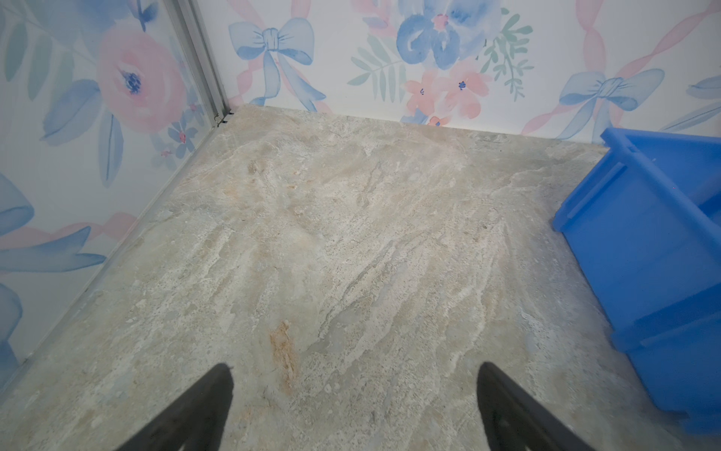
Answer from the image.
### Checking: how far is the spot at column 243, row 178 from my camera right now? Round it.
35 centimeters

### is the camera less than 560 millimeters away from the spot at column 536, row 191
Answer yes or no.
Yes

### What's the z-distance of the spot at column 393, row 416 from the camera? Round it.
20 centimeters

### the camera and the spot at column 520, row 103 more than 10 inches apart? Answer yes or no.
Yes

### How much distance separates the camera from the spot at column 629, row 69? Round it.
39 centimeters

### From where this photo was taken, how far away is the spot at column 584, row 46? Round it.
38 centimeters

